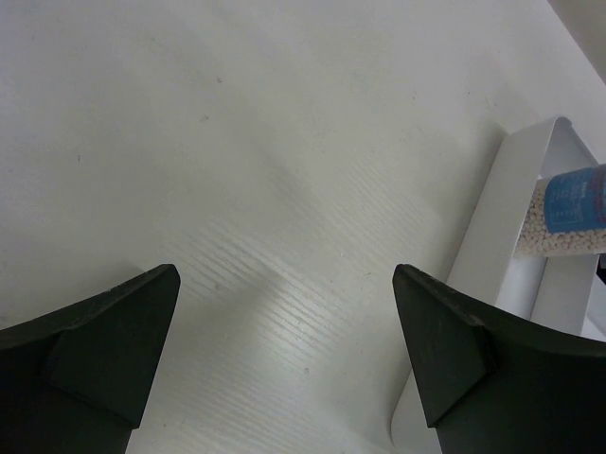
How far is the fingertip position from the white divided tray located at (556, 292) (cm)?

25.3

